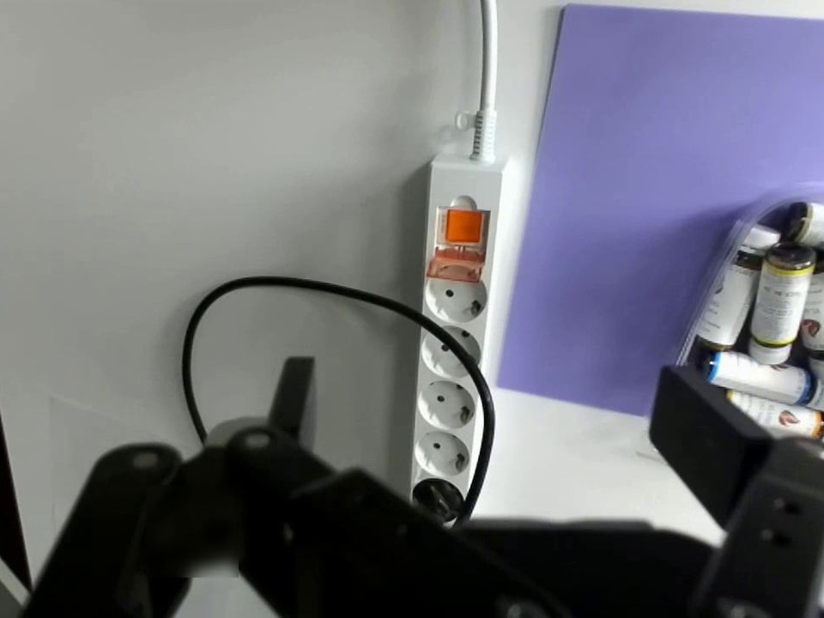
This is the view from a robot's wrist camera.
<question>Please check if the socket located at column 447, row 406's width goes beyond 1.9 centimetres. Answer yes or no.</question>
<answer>Yes.</answer>
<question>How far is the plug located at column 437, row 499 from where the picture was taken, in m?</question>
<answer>0.495 metres.</answer>
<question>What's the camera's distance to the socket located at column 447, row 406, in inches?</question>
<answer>18.1 inches.</answer>
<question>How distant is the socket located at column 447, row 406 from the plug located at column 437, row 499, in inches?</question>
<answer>3.4 inches.</answer>
